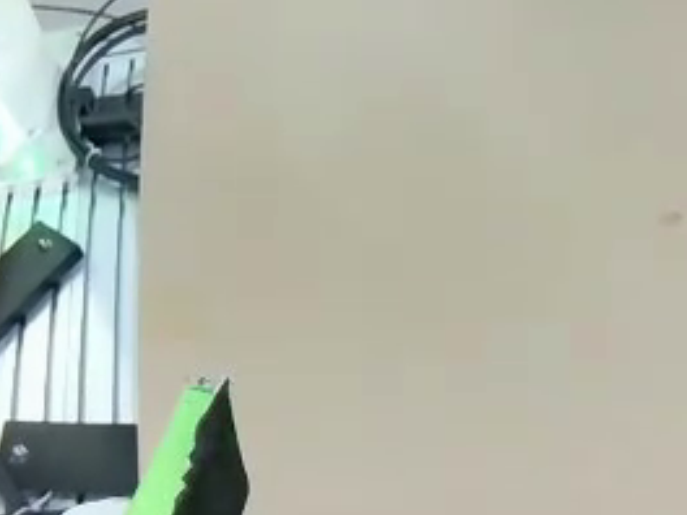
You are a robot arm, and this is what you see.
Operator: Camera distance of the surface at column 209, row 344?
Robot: About 58.8 cm.
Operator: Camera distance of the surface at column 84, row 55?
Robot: About 95.8 cm.
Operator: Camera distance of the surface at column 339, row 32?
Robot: About 76.4 cm.
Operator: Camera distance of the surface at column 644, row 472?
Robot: About 49.4 cm.
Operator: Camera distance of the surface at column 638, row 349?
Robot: About 54.3 cm.
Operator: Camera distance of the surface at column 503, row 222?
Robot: About 61.7 cm.
